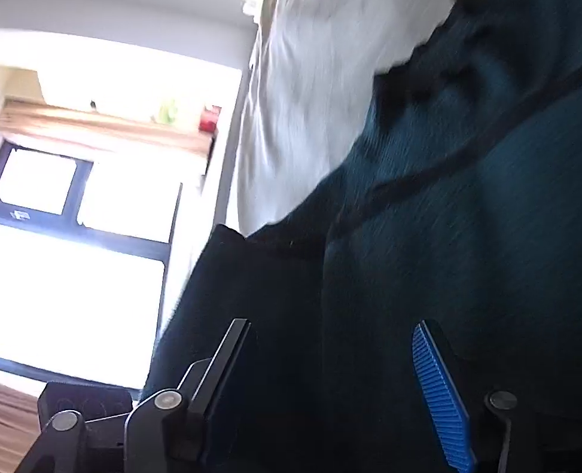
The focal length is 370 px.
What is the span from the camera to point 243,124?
89.1 centimetres

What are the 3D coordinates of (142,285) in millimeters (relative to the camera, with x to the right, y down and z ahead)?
(-1018, 330, 2357)

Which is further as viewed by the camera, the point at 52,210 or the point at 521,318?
the point at 52,210

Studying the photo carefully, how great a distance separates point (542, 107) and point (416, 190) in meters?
0.084

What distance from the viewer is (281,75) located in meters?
0.624

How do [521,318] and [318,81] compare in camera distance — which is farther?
[318,81]

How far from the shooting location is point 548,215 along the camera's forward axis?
12.0 centimetres

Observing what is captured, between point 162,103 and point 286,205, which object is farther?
point 162,103

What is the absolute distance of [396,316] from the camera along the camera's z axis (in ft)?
0.614

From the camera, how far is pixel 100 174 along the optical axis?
2.381 m

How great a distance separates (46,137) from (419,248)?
277.6cm

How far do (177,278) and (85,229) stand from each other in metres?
0.758

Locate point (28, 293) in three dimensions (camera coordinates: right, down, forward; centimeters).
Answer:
(-184.0, 39.5, 206.8)

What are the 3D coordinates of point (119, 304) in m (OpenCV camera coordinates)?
(-1.169, 0.457, 2.289)

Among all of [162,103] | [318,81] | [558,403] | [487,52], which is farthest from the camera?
[162,103]

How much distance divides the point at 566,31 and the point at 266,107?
0.609 meters

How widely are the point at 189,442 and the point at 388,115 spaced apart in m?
0.217

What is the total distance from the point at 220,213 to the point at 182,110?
1.126 metres

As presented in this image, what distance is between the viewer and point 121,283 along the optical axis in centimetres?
231.8

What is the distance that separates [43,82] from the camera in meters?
1.894

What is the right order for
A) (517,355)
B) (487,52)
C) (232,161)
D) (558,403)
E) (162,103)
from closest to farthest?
(558,403) → (517,355) → (487,52) → (232,161) → (162,103)

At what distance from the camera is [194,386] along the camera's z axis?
0.283 feet

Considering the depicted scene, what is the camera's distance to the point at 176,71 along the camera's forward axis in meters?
1.887
